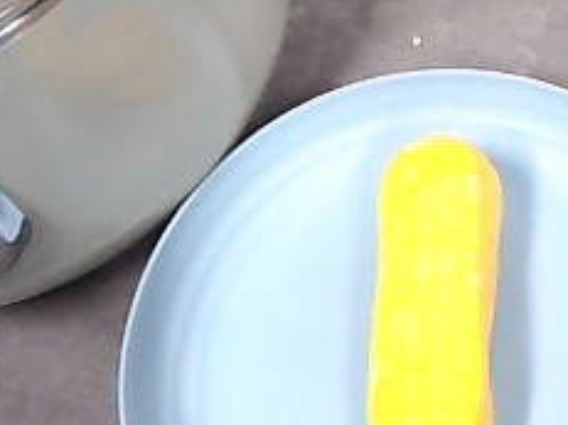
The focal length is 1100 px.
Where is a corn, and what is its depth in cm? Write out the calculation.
Position in the image: (438, 187)
Edges: (372, 350), (488, 355)
Size in the image = √((488 − 372)² + (355 − 350)²) = 116 px
Physical size ≈ 3.5 cm
Depth = focal length × physical size ÷ size in the image = 1100 × 3.5 ÷ 116 = 33.2 cm
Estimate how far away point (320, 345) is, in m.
0.374
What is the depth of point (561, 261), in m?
0.376
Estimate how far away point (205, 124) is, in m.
0.382
